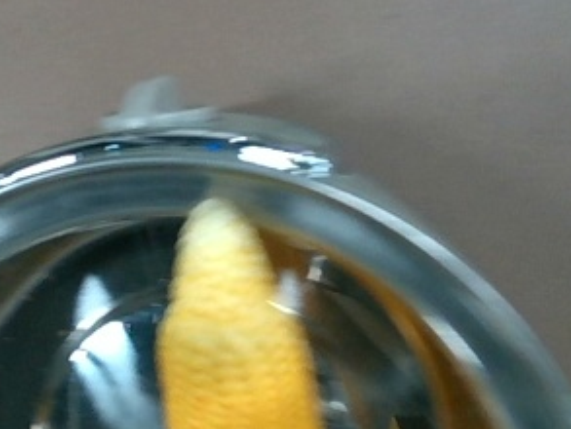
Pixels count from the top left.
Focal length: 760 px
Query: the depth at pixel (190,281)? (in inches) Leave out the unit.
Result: 7.3
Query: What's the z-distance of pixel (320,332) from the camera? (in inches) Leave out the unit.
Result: 9.2
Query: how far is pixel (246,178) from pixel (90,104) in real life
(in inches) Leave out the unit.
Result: 6.6
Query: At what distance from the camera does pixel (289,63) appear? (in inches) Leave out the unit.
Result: 12.6
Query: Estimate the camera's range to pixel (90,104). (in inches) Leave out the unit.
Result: 12.8
